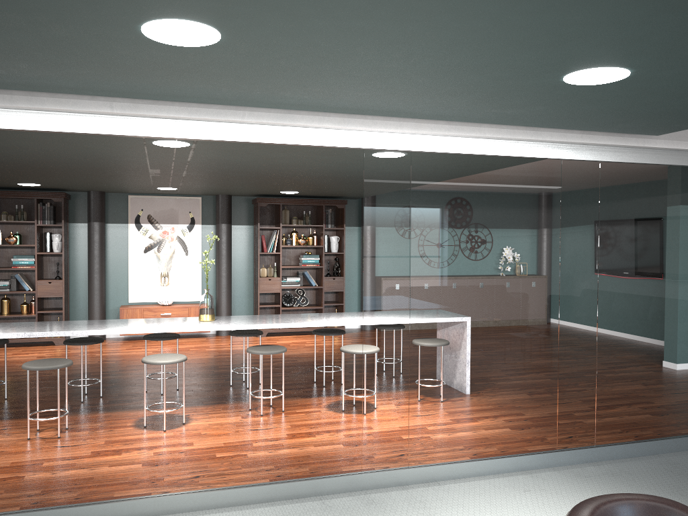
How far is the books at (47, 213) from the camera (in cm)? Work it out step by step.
Endpoints: (47, 202), (47, 224)
True span ~ 29.2 cm
Apparent span = 224 - 202 = 22 px
Focal length ~ 600 px
Distance from the camera = focal length * true span / apparent span = 600 * 29.2 / 22 = 796.4 cm
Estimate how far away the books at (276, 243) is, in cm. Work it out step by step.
Endpoints: (278, 230), (275, 253)
True span ~ 33.4 cm
Apparent span = sqrt((278 - 275)**2 + (253 - 230)**2) = 23 px
Distance from the camera = focal length * true span / apparent span = 600 * 33.4 / 23 = 871.3 cm
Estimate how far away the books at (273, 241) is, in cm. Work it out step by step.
Endpoints: (275, 230), (271, 252)
True span ~ 33.1 cm
Apparent span = sqrt((275 - 271)**2 + (252 - 230)**2) = 22 px
Distance from the camera = focal length * true span / apparent span = 600 * 33.1 / 22 = 902.7 cm
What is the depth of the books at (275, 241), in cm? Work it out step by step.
Endpoints: (277, 230), (273, 253)
True span ~ 33.4 cm
Apparent span = sqrt((277 - 273)**2 + (253 - 230)**2) = 23 px
Distance from the camera = focal length * true span / apparent span = 600 * 33.4 / 23 = 871.3 cm
